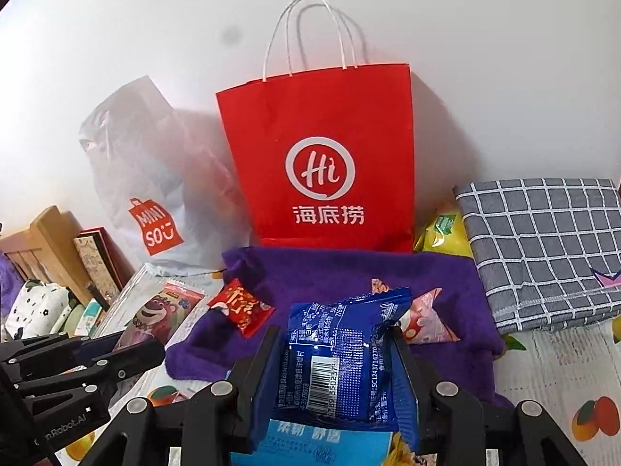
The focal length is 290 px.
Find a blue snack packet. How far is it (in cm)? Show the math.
Location: (335, 363)
Edge pixels: (287, 344), (389, 358)
Apparent span = √((389 - 287)² + (358 - 344)²) = 103 px
Real span ≈ 3.8 cm
Distance from the camera = focal length × real span / apparent span = 290 × 3.8 / 103 = 10.7 cm
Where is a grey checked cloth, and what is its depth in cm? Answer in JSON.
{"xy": [555, 250], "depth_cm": 33.1}
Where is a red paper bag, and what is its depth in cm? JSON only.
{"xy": [322, 144], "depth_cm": 31.4}
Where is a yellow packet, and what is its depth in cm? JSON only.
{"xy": [445, 235], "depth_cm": 38.5}
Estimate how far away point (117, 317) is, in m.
0.392
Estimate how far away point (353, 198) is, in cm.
35.3
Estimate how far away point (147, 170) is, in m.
0.312
